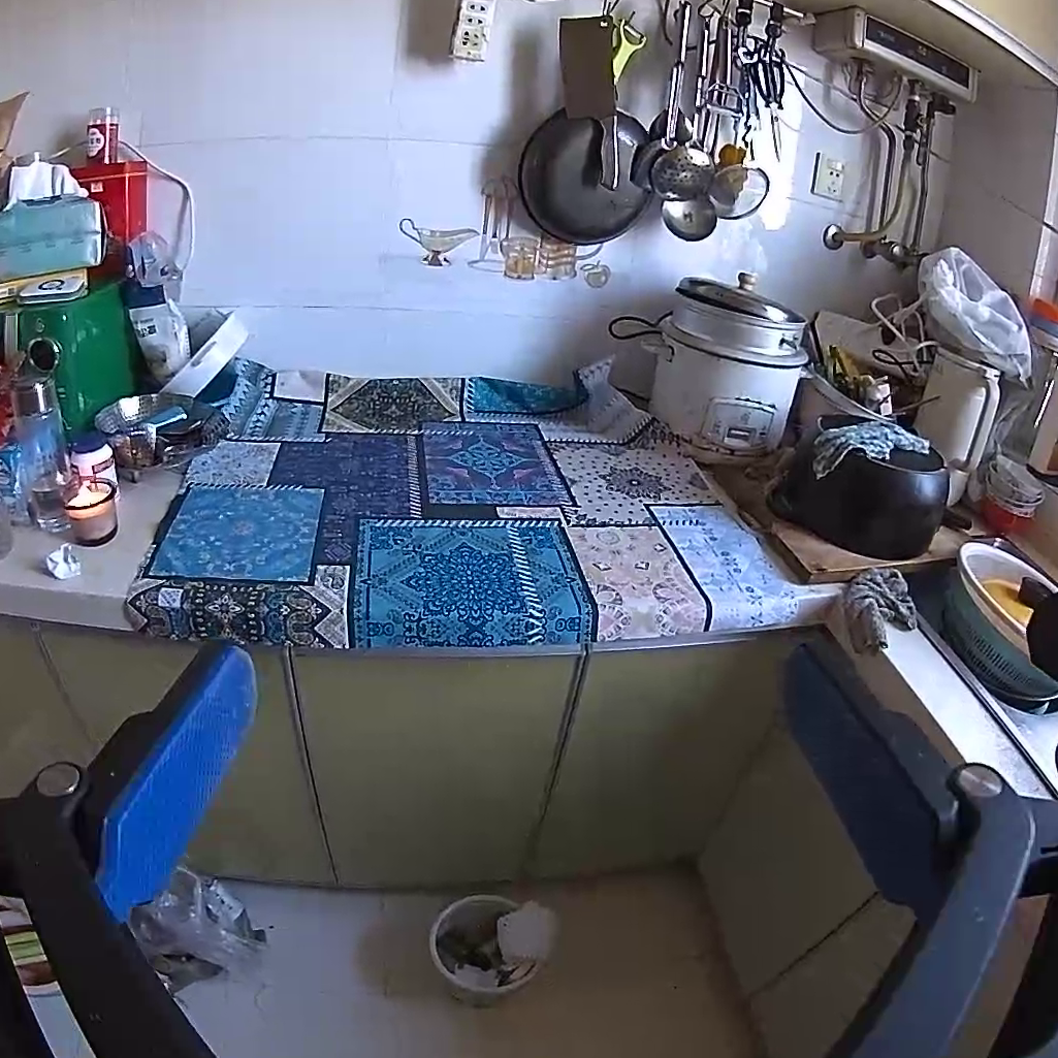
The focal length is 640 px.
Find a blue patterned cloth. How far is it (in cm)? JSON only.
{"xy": [441, 585], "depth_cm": 64.9}
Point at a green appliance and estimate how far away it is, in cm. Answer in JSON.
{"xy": [79, 339], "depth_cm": 67.6}
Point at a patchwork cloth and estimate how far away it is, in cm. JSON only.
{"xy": [360, 511], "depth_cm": 75.8}
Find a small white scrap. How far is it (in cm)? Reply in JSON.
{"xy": [62, 563], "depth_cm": 54.6}
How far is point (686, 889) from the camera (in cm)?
100.2
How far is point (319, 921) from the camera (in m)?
0.873
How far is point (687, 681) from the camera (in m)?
0.739
